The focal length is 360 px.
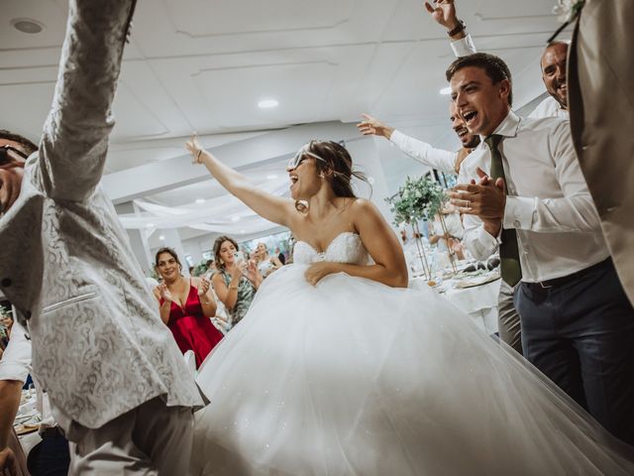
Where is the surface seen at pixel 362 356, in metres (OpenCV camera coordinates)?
(0.15, 0.39, 1.19)

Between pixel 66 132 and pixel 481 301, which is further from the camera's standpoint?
pixel 481 301

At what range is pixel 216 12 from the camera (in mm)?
3359

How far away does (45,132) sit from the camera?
0.86m

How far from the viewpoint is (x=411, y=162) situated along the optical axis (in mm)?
12266

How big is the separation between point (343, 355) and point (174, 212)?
6.93 m

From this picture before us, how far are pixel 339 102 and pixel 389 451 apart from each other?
18.6 feet

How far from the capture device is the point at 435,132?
8906mm

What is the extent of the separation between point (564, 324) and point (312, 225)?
120 centimetres

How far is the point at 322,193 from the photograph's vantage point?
1983 mm

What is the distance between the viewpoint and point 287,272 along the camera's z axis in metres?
1.84

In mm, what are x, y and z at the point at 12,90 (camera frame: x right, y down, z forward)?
(-3245, -1567, 3863)

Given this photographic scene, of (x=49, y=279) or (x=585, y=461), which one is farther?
(x=585, y=461)

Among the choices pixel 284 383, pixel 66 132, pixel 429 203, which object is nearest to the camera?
pixel 66 132

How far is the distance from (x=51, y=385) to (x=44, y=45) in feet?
12.2

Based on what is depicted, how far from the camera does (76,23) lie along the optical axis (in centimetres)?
74

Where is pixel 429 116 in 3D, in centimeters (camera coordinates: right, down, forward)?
(236, -254, 760)

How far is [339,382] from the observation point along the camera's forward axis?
1.13 meters

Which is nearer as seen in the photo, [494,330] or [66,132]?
[66,132]

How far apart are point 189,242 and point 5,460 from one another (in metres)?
18.1

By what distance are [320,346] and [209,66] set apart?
3.98m

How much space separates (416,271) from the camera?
607cm

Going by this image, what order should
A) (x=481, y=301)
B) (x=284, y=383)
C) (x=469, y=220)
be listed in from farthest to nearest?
(x=481, y=301)
(x=469, y=220)
(x=284, y=383)
